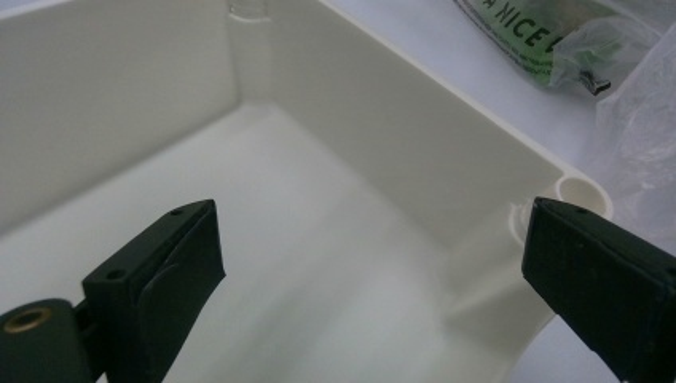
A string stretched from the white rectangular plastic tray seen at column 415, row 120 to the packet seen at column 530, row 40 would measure 19.2 cm.
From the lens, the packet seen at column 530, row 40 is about 27.3 cm away.
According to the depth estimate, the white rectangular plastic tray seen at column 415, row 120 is 15.1 cm from the camera.
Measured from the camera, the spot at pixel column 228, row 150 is 19.8 cm away.
